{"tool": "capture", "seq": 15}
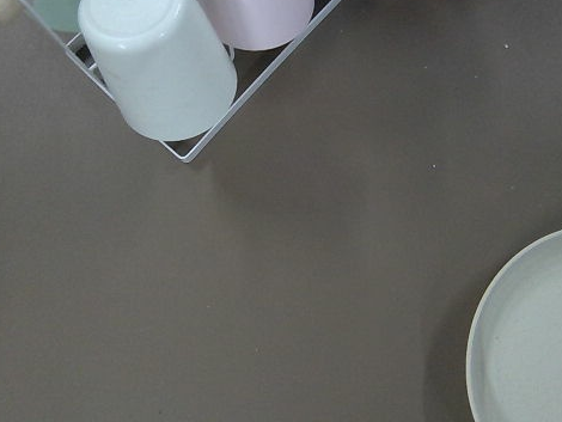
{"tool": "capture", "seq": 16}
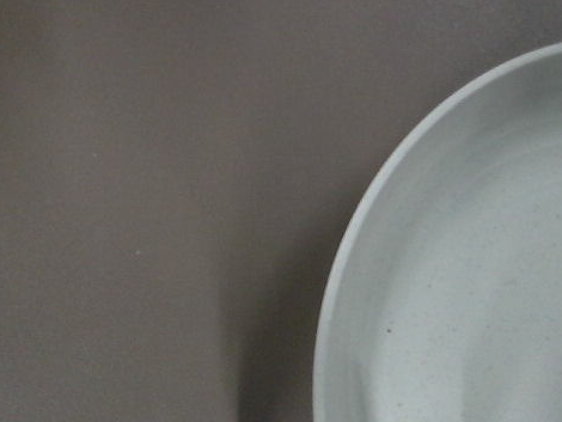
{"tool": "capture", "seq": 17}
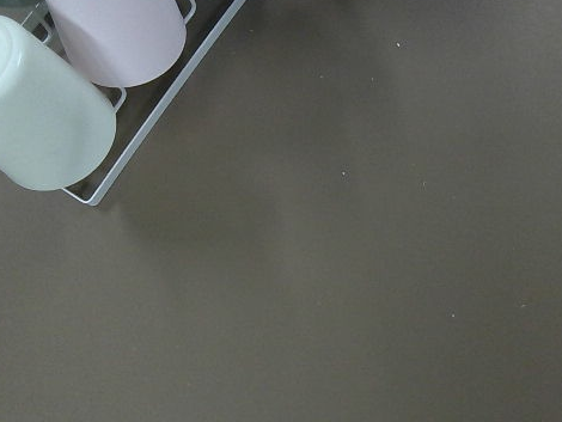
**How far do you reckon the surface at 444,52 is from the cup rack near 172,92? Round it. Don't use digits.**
Eight inches

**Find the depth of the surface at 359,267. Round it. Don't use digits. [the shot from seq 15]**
Sixteen inches

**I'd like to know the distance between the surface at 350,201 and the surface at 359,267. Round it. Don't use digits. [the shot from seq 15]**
Two inches

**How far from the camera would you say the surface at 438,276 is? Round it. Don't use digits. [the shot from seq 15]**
Sixteen inches

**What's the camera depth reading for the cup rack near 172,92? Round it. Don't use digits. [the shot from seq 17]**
Sixteen inches

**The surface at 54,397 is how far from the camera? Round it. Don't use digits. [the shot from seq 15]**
Sixteen inches

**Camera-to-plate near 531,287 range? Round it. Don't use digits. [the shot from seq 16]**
Seven inches

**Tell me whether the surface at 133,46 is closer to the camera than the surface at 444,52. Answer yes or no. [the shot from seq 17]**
Yes

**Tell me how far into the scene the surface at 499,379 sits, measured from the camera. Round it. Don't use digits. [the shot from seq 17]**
Fifteen inches

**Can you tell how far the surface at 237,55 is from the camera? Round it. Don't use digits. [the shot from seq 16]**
Seven inches

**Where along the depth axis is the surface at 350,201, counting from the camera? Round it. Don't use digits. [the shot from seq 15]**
Sixteen inches

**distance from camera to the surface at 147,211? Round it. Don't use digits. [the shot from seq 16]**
Seven inches

